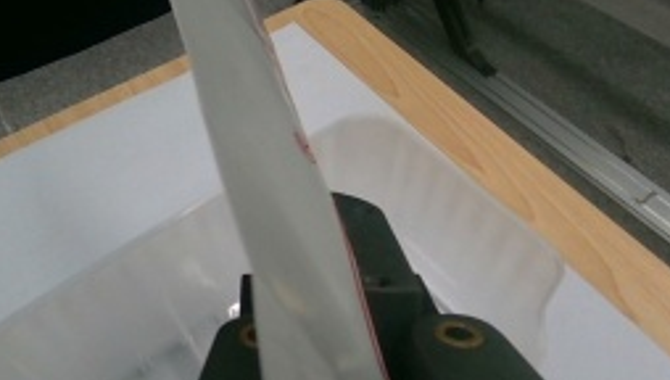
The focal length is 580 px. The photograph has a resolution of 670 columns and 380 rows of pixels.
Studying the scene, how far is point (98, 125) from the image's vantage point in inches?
16.62

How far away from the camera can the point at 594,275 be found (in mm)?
374

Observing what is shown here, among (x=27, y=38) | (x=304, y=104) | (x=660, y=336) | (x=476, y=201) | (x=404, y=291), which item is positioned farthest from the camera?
(x=27, y=38)

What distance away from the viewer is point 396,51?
50.0 cm

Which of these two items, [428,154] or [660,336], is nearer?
[428,154]

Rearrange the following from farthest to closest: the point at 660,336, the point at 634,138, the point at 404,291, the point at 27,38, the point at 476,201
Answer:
the point at 634,138
the point at 27,38
the point at 660,336
the point at 476,201
the point at 404,291

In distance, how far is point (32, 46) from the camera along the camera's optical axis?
1150 mm

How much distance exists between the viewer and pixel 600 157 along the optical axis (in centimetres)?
125.9

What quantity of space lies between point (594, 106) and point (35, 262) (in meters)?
1.279

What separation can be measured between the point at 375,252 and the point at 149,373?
25.3 centimetres

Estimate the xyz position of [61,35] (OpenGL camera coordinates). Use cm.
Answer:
(-58.5, 33.1, -117.9)

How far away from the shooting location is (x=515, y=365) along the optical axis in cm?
6.8

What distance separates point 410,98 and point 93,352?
0.998 feet

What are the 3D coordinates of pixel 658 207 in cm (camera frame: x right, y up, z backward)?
(62.3, -3.5, -118.4)

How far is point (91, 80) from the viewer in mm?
1243

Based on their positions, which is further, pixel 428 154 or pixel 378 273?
pixel 428 154

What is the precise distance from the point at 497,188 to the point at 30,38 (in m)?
1.082

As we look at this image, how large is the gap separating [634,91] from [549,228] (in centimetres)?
114.5

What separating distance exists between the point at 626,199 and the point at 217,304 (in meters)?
1.084

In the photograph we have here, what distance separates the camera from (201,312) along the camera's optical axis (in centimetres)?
31.4

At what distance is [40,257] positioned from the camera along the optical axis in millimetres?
350

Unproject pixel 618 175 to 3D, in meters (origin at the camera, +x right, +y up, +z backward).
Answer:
(0.570, 0.028, -1.230)

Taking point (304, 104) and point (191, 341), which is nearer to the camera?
point (191, 341)
